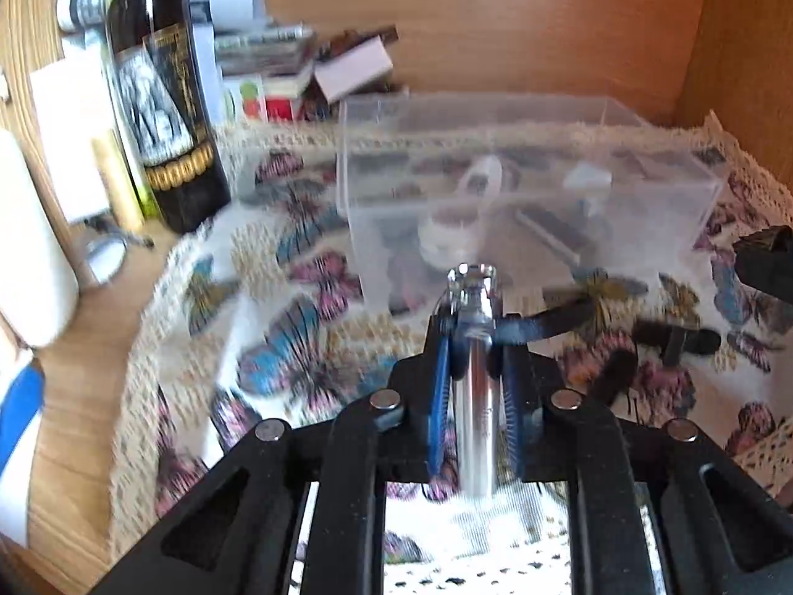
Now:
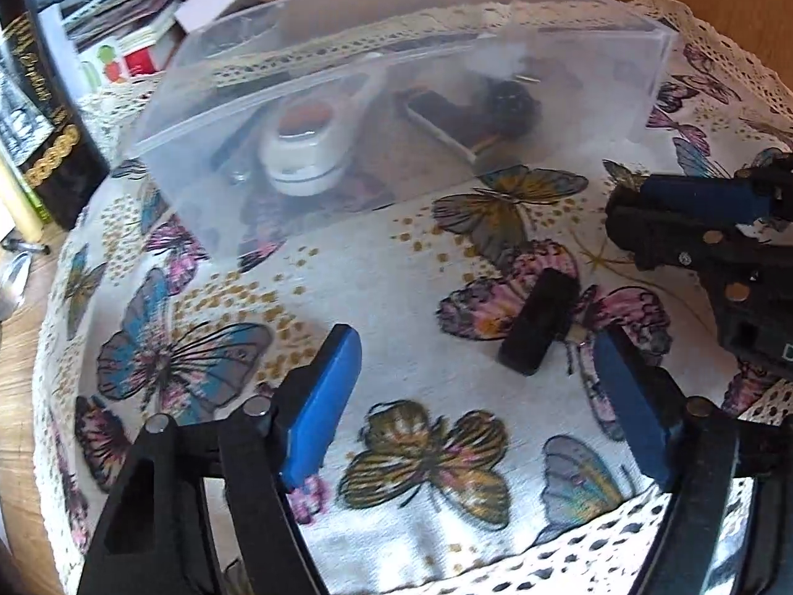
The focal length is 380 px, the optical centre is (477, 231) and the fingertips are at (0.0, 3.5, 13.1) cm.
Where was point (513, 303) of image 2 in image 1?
[595, 367]
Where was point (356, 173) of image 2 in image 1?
[484, 259]
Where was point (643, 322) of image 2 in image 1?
[678, 388]
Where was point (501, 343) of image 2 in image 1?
[585, 391]
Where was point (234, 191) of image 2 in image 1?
[383, 253]
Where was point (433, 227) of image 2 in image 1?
[543, 307]
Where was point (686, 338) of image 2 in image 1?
[705, 401]
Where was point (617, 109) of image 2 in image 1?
[674, 235]
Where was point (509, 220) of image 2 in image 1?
[594, 310]
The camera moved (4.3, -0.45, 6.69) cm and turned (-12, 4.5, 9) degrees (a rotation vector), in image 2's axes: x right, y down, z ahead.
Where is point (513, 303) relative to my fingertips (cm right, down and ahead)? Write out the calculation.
Match in image 1: (595, 367)
Lens distortion: too large to triangulate
Estimated depth ≈ 14.3 cm
Right of the camera = (x - centre x) × depth / focal length = (513 - 477) × 14.3 / 380 = 1.4 cm
Down from the camera = (y - centre y) × depth / focal length = (303 - 231) × 14.3 / 380 = 2.7 cm
Offset = (right, down, depth) - fingertips = (1.4, 2.7, 14.3) - (0.0, 3.5, 13.1) = (1.4, -0.8, 1.2) cm
Between the fingers? maybe
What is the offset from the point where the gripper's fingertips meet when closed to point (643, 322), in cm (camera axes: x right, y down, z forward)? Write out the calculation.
Match in image 1: (678, 388)
Lens distortion: too large to triangulate
Estimated depth ≈ 13.7 cm
Right of the camera ≈ 6.6 cm
Down from the camera ≈ 3.6 cm
Offset = (right, down, depth) - fingertips = (6.6, 3.6, 13.7) - (0.0, 3.5, 13.1) = (6.6, 0.1, 0.6) cm
Between the fingers? no
